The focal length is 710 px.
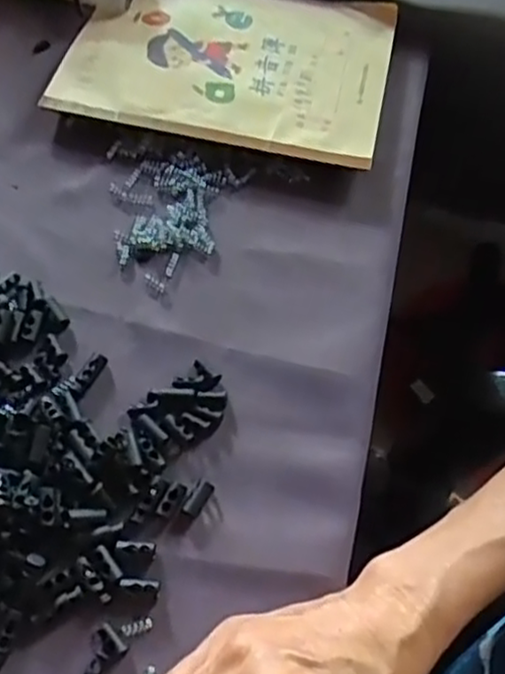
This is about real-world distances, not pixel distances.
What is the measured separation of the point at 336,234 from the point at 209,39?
0.166 meters

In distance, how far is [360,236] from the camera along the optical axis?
1.401 ft

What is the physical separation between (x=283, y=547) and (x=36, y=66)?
351 mm

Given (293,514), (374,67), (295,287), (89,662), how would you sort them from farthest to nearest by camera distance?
(374,67), (295,287), (293,514), (89,662)

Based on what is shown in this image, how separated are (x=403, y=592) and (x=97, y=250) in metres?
0.247

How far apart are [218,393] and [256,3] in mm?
291

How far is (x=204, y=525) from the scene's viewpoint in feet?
1.135

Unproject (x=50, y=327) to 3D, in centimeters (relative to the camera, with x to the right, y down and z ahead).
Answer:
(-10.9, -0.5, 38.4)

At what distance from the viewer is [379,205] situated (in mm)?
431

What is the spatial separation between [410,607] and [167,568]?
0.369 ft

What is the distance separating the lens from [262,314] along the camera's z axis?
0.402m

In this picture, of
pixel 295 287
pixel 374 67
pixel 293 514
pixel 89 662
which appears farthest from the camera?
pixel 374 67

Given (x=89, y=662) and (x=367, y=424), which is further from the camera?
(x=367, y=424)

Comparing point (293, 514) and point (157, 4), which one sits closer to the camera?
point (293, 514)

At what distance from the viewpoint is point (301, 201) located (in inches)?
17.11

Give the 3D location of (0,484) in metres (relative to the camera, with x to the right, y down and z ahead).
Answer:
(-0.117, 0.068, 0.332)

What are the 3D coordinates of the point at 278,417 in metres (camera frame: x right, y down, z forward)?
(0.014, 0.042, 0.373)

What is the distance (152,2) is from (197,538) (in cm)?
36.8

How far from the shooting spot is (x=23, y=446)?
350mm

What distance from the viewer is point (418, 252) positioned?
815 millimetres

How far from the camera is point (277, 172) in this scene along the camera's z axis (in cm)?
43.7

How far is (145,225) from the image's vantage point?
41.8 cm

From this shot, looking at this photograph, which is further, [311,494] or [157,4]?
[157,4]
